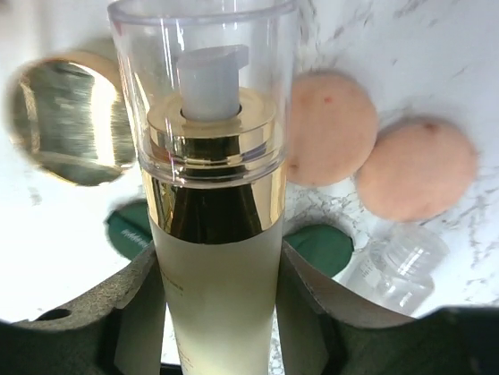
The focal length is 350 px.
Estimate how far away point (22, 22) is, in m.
0.17
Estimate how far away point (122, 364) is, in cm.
7.6
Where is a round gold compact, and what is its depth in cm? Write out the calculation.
Location: (68, 116)
Endpoints: (55, 56), (81, 185)
Size in pixels = sqrt((81 - 55)^2 + (185 - 56)^2) = 132 px
Physical size: about 5.4 cm
Depth = focal length * physical size / size in pixels = 350 * 5.4 / 132 = 14.3 cm
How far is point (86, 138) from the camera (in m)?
0.14
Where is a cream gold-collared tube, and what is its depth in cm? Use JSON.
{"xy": [211, 251], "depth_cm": 9.9}
